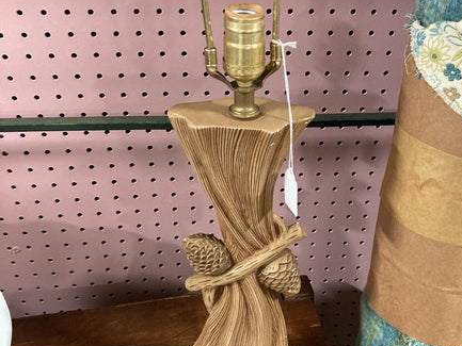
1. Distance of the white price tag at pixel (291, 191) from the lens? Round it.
It's 70 cm away.
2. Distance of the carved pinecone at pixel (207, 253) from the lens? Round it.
It's 73 cm away.
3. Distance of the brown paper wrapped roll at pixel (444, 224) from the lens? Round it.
It's 72 cm away.
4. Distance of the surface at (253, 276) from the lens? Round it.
It's 75 cm away.
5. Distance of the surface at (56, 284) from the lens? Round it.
It's 96 cm away.
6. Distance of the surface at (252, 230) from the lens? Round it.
It's 73 cm away.
